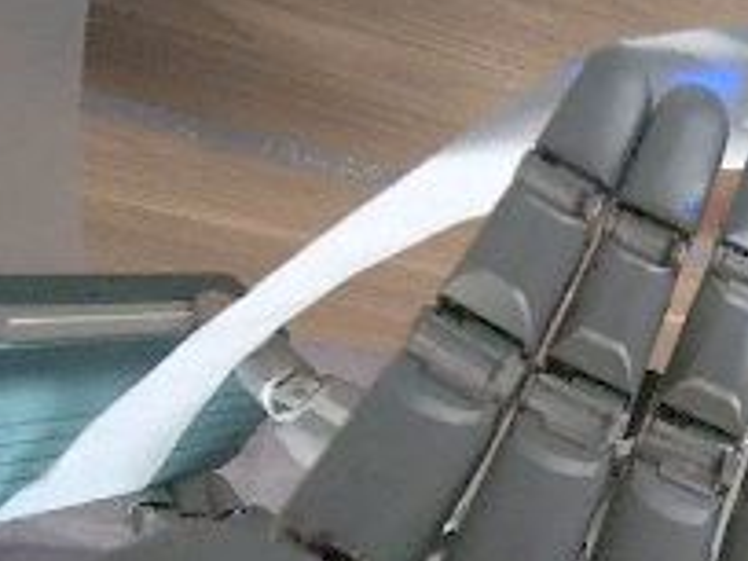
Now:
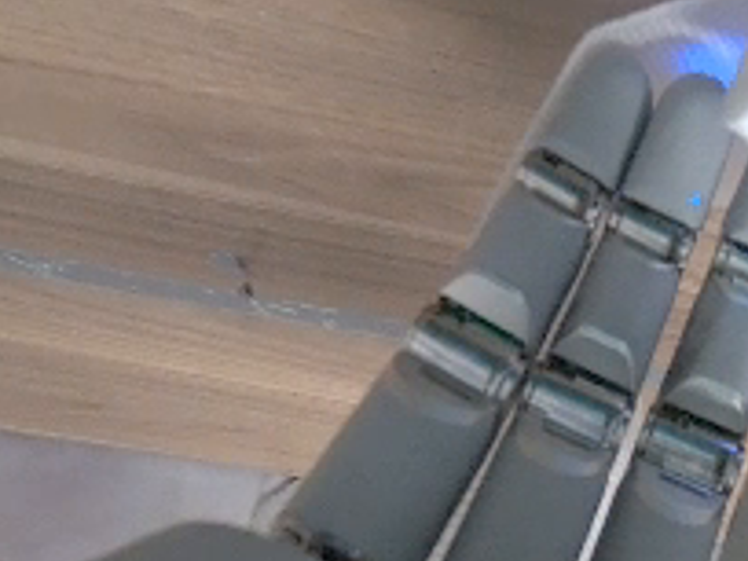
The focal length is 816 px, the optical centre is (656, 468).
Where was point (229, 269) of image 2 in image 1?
out of view
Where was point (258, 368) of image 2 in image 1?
out of view
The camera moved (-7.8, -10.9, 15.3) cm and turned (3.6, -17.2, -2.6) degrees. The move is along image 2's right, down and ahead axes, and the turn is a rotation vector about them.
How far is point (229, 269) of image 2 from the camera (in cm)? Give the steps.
Match in image 1: out of view, so can't triangulate
Estimated depth ≈ 31.0 cm
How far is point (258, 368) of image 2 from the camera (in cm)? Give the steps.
Match in image 1: out of view, so can't triangulate
Estimated depth ≈ 39.6 cm
